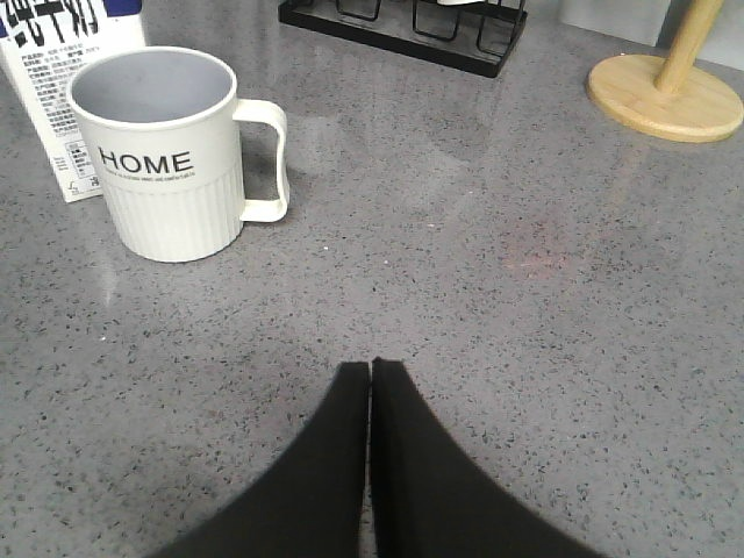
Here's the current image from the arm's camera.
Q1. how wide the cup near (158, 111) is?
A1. 103 millimetres

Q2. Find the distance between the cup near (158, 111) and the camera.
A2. 343 millimetres

